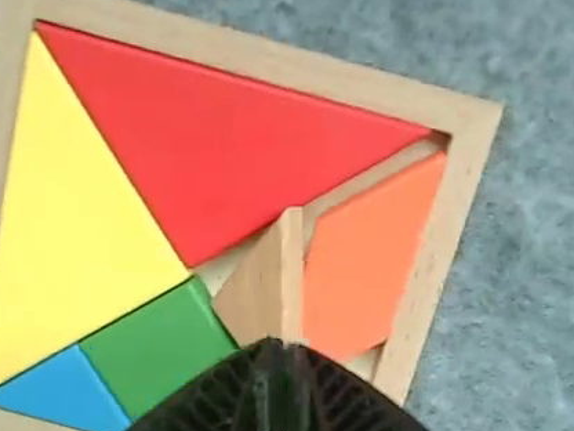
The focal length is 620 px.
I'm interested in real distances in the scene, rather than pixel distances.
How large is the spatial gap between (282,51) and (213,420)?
0.086 m

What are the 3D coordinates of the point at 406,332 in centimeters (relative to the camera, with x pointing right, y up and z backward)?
(3.0, -3.0, -15.5)

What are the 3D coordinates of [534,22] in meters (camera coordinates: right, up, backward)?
(0.060, 0.046, -0.149)

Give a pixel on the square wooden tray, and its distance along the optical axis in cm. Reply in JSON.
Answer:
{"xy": [257, 58], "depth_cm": 14.9}

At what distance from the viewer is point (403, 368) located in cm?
15.7

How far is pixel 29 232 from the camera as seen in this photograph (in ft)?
0.533

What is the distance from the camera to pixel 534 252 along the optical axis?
157mm

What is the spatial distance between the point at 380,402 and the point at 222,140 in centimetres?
7.5

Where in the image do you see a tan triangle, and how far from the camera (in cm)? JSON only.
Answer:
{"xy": [271, 288], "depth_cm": 14.7}

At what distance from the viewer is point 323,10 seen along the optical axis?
0.154m

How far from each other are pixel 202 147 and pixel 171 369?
0.193 feet

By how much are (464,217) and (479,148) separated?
1.7cm

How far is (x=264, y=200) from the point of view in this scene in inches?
6.01

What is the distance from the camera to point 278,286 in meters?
0.145

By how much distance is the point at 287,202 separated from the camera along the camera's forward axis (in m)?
0.152

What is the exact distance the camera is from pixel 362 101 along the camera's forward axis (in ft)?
0.486
